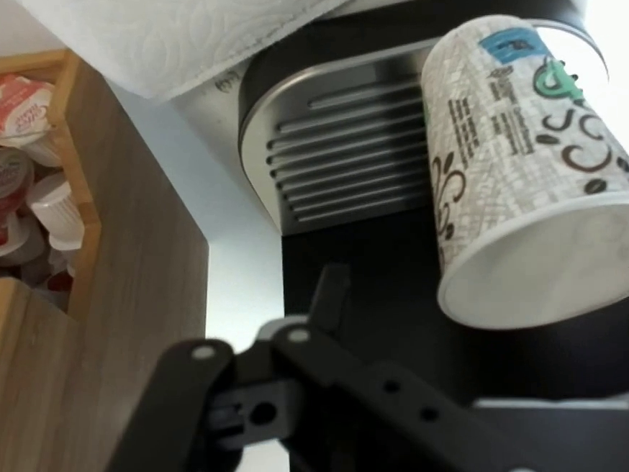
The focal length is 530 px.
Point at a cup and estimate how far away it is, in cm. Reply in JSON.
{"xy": [502, 126], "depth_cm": 18.4}
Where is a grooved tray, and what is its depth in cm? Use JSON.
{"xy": [351, 155], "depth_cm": 28.6}
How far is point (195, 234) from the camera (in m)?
0.368
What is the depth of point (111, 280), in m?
0.242
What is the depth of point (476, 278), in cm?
20.5
